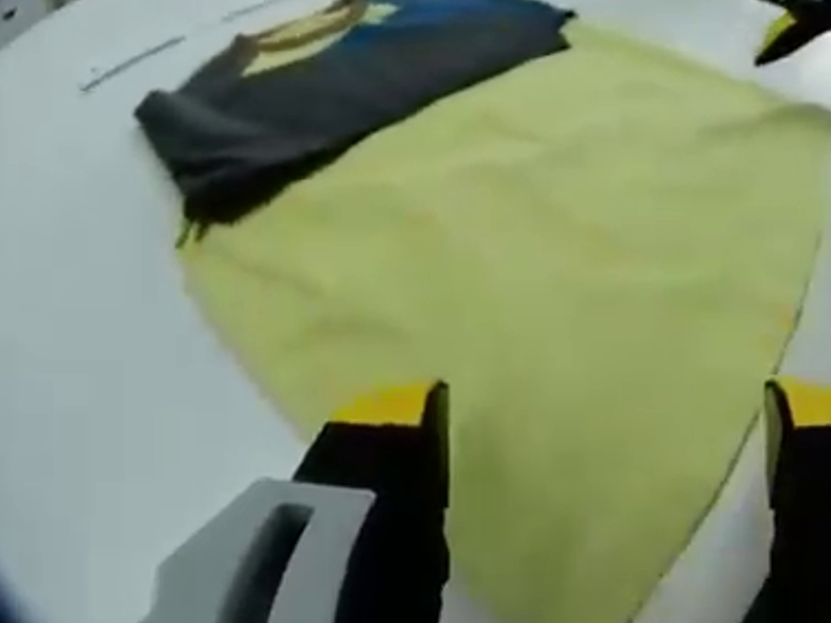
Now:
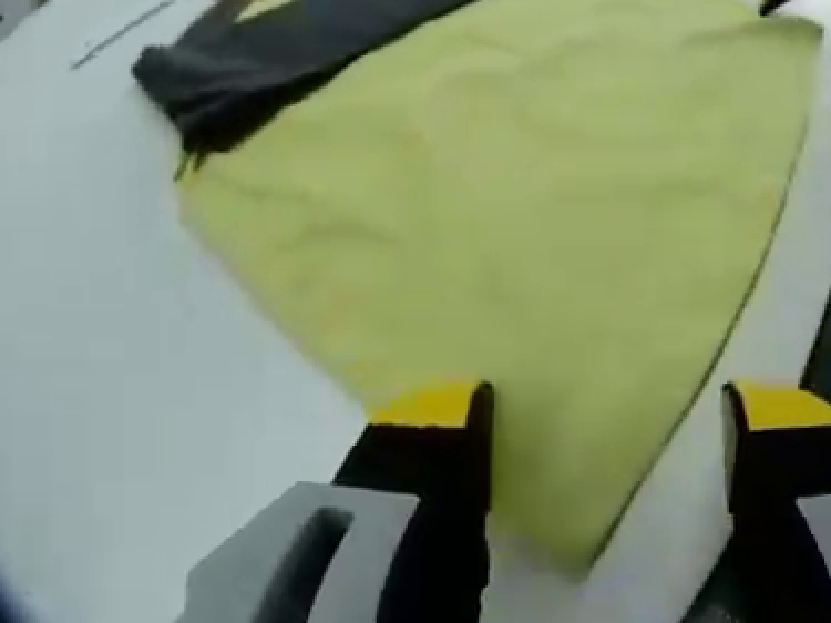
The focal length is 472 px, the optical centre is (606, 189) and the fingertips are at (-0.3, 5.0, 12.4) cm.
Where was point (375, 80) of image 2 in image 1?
[387, 161]
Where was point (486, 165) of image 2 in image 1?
[502, 267]
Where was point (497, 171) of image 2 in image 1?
[514, 275]
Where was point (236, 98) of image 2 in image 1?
[241, 170]
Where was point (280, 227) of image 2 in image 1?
[288, 314]
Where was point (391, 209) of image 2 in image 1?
[402, 299]
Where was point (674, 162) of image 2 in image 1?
[692, 269]
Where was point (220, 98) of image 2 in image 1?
[225, 166]
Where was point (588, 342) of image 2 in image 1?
[603, 456]
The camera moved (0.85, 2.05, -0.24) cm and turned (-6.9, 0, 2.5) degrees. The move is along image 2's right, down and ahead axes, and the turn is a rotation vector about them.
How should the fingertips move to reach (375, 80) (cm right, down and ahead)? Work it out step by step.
Match in image 1: (387, 161)
Lens distortion: too large to triangulate
Depth by eye ≈ 21.6 cm
Right of the camera ≈ -11.8 cm
Down from the camera ≈ -5.5 cm
From the fingertips = (right, down, depth) - fingertips = (-11.8, -5.5, 21.6) - (-0.3, 5.0, 12.4) = (-11.5, -10.5, 9.2) cm
Would the fingertips close on that exact spot? no
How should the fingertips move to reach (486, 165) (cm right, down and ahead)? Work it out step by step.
Match in image 1: (502, 267)
Lens distortion: small
Without the rotation = (502, 267) rotated by (6.9, 0, -2.5) degrees = (506, 214)
Disparity in y = 214 - 165 = 49 px
Pixels from centre = 214 - 189 = 25 px
Depth = (focal length * move down - pixels from centre * move ahead) / disparity = (472 * 2.05 - 25 * (-0.24)) / 49 = (967.6 - (-6)) / 49 = 973.6 / 49 = 19.9 cm
Right of the camera = (x - centre x) * depth / focal length = (486 - 606) * 19.9 / 472 = -5.1 cm
Down from the camera = (y - centre y) * depth / focal length = (165 - 189) * 19.9 / 472 = -1.0 cm
From the fingertips = (right, down, depth) - fingertips = (-5.1, -1.0, 19.9) - (-0.3, 5.0, 12.4) = (-4.8, -6.0, 7.5) cm
Would the fingertips close on that exact spot? no
